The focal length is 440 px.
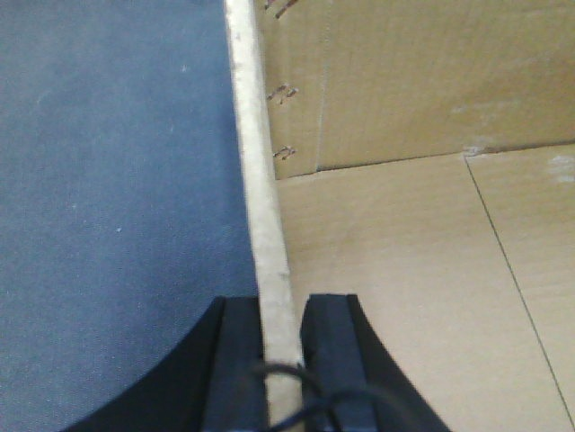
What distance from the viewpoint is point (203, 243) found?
393mm

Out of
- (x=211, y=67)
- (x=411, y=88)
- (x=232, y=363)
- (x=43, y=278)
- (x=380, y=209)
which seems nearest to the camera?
(x=232, y=363)

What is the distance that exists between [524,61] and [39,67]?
46.9 centimetres

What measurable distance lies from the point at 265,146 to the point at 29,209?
373 millimetres

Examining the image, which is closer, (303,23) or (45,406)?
(303,23)

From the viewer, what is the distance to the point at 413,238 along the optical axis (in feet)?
1.00

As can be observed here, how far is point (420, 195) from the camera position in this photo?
31.9 cm

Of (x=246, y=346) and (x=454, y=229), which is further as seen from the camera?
(x=454, y=229)

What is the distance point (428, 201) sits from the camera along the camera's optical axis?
0.32 metres

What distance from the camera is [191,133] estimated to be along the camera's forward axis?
0.44 metres

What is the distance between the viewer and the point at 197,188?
16.42 inches

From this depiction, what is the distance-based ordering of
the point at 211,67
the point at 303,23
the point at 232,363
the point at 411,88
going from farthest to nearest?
the point at 211,67 > the point at 411,88 > the point at 303,23 > the point at 232,363

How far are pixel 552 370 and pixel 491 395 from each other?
0.134 ft

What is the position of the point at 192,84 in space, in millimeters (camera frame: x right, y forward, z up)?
(-89, 473, 119)

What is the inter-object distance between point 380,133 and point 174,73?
0.891ft

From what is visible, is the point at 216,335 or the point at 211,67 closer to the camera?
the point at 216,335

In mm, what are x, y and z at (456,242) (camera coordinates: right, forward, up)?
(123, 304, -31)

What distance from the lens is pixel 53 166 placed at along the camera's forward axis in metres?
0.43

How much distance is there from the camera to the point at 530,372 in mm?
265

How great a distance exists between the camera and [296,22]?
19.3 centimetres

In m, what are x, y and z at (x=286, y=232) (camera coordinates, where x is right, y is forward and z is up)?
(0.006, 0.299, -0.024)

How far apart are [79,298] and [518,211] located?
0.35 meters

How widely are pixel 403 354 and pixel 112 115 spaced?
35.5 centimetres
